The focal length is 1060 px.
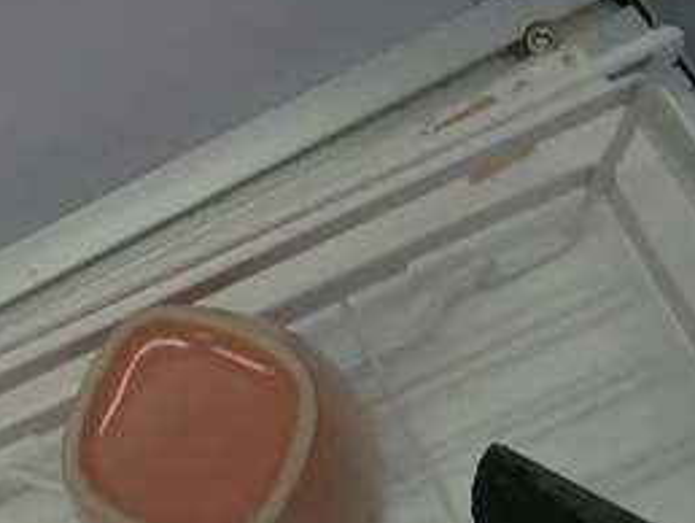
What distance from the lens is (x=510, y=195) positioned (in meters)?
0.385

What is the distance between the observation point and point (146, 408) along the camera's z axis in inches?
8.37

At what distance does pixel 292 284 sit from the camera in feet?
1.236

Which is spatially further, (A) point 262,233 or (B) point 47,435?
(A) point 262,233

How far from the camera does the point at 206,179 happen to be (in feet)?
1.318

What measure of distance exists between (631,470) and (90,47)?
0.712 feet

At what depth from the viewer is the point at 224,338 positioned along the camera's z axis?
217 mm

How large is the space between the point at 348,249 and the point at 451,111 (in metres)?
0.067

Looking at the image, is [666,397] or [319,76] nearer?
[666,397]

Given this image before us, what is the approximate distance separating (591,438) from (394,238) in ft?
0.306

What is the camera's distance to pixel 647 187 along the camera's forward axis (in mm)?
386

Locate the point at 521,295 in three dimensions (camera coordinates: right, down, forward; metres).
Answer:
(0.057, 0.012, 0.374)

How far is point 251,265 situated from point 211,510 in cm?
17.7

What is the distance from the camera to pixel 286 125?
40.9cm

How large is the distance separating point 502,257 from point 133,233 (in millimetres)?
133

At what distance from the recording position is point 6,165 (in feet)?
1.147

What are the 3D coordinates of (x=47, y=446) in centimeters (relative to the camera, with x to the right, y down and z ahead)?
(-10.5, 6.5, 35.9)

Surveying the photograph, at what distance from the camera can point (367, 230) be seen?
0.384 meters

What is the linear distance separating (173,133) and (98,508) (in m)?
0.208

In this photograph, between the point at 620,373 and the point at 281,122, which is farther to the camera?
the point at 281,122

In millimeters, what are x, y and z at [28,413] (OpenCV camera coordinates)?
(-112, 53, 359)
